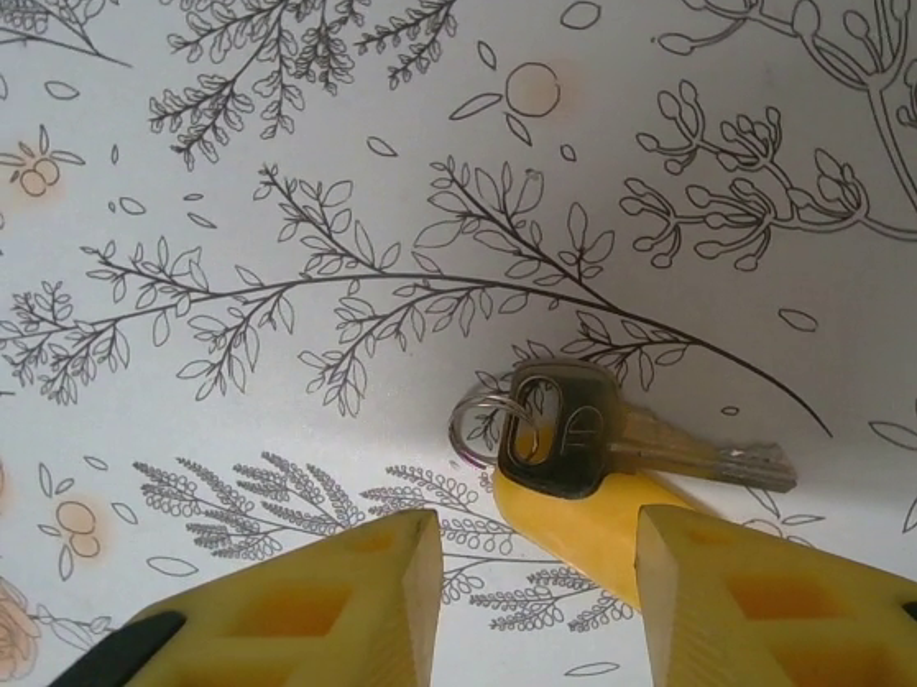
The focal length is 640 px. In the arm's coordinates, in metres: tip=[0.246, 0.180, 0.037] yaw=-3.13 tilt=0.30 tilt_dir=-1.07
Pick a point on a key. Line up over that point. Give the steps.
Key: pixel (600, 436)
Going straight down, the gripper lands at: (553, 471)
Offset right in the picture: about 0.008 m
Offset up in the picture: about 0.006 m
Picture right, in the arm's axes = (cos(yaw), sin(yaw)) = (cos(-3.13), sin(-3.13)) = (-1.000, -0.012)
Picture up, in the arm's axes = (-sin(yaw), cos(yaw)) = (0.012, -1.000)
Move = offset right * picture right + offset up * picture up = 0.008 * (-1.000, -0.012) + 0.006 * (0.012, -1.000) = (-0.008, -0.006) m
Goal = tip + move = (0.246, 0.180) + (-0.008, -0.006) = (0.238, 0.174) m
Distance to move = sqrt((-0.008)^2 + (-0.006)^2) = 0.010 m
Lined up to begin with (within 0.02 m)? 0.010 < 0.02, so yes
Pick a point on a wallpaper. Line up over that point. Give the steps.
Wallpaper: pixel (349, 156)
Going straight down, the gripper lands at: (553, 471)
Offset right in the picture: about -0.035 m
Offset up in the picture: about 0.055 m
Picture right, in the arm's axes = (cos(yaw), sin(yaw)) = (cos(-3.13), sin(-3.13)) = (-1.000, -0.012)
Picture up, in the arm's axes = (-sin(yaw), cos(yaw)) = (0.012, -1.000)
Move = offset right * picture right + offset up * picture up = -0.035 * (-1.000, -0.012) + 0.055 * (0.012, -1.000) = (0.036, -0.055) m
Goal = tip + move = (0.246, 0.180) + (0.036, -0.055) = (0.282, 0.125) m
Distance to move = sqrt(0.036^2 + (-0.055)^2) = 0.066 m
Lined up to begin with (within 0.02 m)? 0.066 >= 0.02, so no
